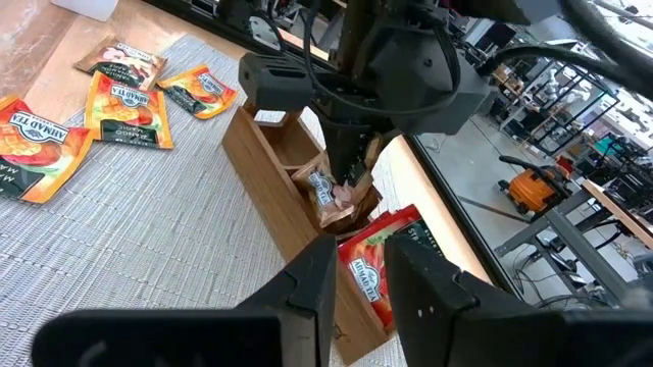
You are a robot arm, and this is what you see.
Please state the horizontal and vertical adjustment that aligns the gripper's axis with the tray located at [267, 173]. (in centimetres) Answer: Left: 6.6 centimetres, then down: 3.8 centimetres.
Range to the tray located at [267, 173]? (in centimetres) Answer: 29.4 centimetres.
